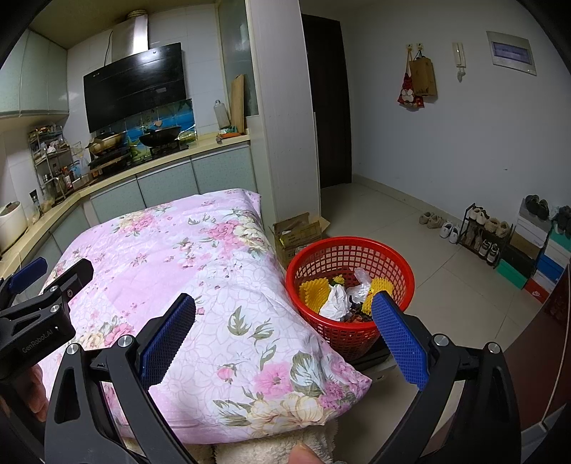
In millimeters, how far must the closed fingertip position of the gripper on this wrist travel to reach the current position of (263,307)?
155

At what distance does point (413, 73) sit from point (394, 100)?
0.40 m

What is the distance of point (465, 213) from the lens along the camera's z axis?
118.6cm

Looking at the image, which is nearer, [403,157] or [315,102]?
[403,157]

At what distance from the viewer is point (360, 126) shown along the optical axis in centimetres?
212.0

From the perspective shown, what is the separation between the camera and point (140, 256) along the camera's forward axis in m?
0.41

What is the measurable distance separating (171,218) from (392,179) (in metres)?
2.16

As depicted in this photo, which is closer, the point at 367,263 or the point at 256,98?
the point at 367,263

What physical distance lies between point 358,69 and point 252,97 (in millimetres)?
1534

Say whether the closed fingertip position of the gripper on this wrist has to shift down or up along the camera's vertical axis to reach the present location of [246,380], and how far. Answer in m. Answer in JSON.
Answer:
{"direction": "down", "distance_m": 0.114}

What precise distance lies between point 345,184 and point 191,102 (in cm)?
190.4

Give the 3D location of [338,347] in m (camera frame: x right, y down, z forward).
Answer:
(0.084, 0.173, 0.299)

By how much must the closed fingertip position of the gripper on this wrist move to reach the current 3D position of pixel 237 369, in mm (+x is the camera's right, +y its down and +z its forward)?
(-50, 108, 71)

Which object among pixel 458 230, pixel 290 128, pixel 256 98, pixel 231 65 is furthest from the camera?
pixel 458 230

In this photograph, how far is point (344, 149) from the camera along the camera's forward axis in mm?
2348

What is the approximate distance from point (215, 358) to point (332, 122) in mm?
2427

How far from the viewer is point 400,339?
0.07 metres

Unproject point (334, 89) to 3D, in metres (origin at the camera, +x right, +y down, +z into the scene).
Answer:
(0.544, -1.554, 1.947)

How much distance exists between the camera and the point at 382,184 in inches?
86.77

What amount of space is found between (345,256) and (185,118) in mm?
1730

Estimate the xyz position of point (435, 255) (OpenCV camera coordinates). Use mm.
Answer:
(1063, 148, 1262)

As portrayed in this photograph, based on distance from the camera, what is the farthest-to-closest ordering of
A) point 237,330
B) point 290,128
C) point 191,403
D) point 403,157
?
point 403,157, point 290,128, point 237,330, point 191,403

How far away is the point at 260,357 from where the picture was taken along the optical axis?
21.5 cm

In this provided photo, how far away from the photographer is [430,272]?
114.3 centimetres

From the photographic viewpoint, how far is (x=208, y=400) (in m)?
0.17

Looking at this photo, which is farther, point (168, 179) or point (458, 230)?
point (458, 230)

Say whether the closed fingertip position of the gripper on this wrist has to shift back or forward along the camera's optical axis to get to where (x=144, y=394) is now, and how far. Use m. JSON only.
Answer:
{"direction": "back", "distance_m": 0.089}
